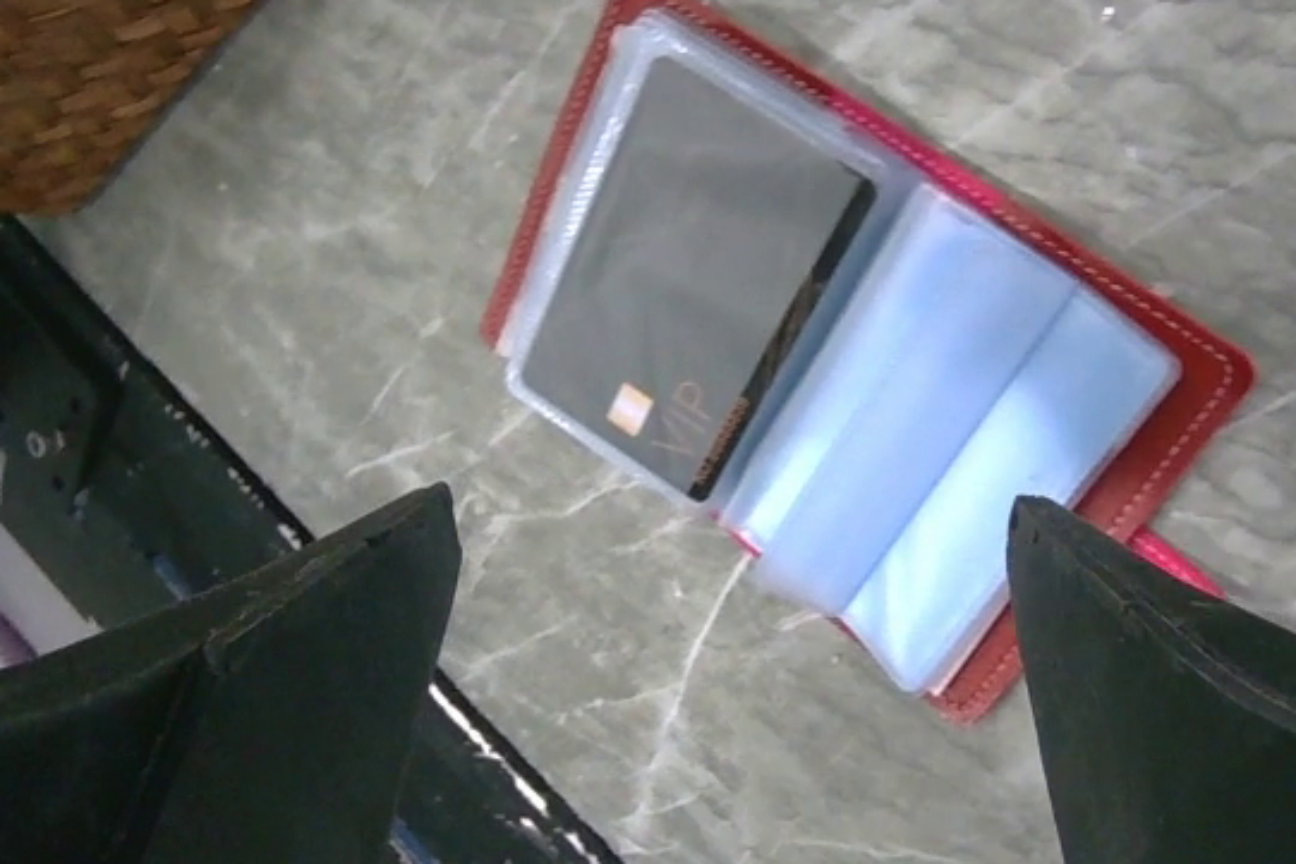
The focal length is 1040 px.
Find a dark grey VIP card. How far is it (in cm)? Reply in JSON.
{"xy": [729, 209], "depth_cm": 21.4}
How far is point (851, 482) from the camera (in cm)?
22.7
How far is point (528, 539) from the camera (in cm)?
29.5
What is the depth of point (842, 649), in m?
0.252
